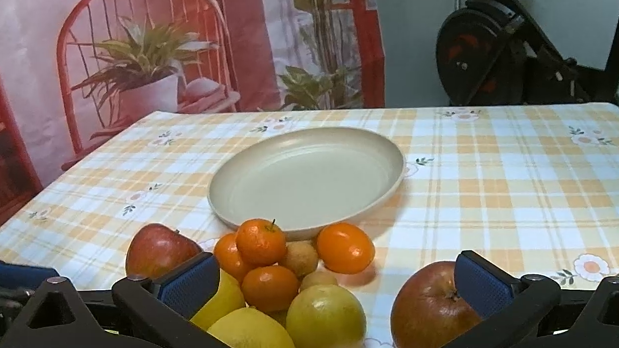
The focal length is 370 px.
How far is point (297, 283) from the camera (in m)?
0.240
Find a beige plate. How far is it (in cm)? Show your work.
Location: (316, 177)
Edges: (218, 216), (396, 145)
Span in pixels = √((396 − 218)² + (216 − 145)²) = 192 px
Real span ≈ 19.2 cm
Depth = focal length × real span / span in pixels = 370 × 19.2 / 192 = 37.0 cm
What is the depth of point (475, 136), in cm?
43.4
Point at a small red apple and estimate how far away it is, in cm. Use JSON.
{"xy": [429, 314], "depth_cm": 16.5}
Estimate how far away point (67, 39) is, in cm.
57.8
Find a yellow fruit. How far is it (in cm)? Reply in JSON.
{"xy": [324, 323], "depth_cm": 18.5}
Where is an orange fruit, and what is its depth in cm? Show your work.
Location: (347, 249)
Edges: (329, 225), (360, 271)
Span in pixels = √((360 − 329)² + (271 − 225)²) = 55 px
Real span ≈ 4.0 cm
Depth = focal length × real span / span in pixels = 370 × 4.0 / 55 = 26.9 cm
